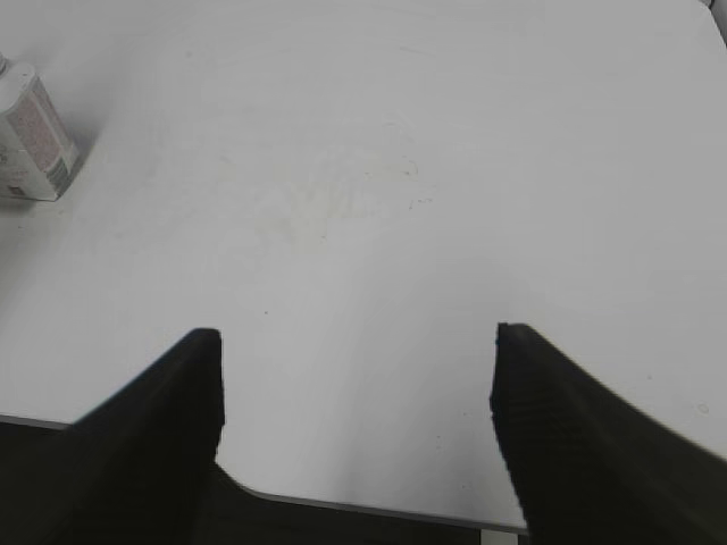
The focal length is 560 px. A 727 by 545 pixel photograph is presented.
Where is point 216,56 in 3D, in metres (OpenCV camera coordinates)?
(-0.151, -0.197, 0.565)

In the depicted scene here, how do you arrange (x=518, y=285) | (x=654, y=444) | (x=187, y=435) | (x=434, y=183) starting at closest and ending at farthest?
(x=654, y=444), (x=187, y=435), (x=518, y=285), (x=434, y=183)

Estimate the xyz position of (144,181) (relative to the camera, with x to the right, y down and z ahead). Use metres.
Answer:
(-0.183, -0.058, 0.462)

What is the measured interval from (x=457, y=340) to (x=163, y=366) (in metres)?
0.299

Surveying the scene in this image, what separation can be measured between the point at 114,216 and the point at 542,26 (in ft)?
1.548

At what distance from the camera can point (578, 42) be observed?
0.588m

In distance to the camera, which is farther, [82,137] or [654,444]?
[82,137]

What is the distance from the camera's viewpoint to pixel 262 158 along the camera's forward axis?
481mm

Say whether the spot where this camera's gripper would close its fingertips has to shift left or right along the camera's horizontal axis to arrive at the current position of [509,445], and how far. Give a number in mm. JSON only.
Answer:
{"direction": "right", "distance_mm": 30}

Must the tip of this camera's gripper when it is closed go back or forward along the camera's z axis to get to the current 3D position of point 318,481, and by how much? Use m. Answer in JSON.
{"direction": "forward", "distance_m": 0.202}

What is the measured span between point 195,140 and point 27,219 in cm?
14.6

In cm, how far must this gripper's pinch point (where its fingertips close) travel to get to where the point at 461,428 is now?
24.4

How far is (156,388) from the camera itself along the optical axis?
9.1 centimetres

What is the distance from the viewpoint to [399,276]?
1.342 ft

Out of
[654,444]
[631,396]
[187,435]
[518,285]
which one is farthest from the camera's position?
[518,285]

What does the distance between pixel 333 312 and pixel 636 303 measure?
215mm

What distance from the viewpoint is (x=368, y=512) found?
0.324 metres

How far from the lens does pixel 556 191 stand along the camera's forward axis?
46.2cm

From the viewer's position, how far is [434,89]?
540 mm

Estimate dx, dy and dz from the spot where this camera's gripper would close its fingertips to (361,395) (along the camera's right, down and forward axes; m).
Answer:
(-0.002, 0.066, 0.233)

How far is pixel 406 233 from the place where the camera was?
43.4 cm

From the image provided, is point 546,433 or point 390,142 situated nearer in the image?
point 546,433

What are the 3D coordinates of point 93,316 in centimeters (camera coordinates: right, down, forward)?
(-18.7, 4.4, 38.5)

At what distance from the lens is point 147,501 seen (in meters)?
0.082

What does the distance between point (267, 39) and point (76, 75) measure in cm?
18.9

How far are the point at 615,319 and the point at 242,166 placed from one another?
0.315 metres

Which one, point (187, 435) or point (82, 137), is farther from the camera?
point (82, 137)
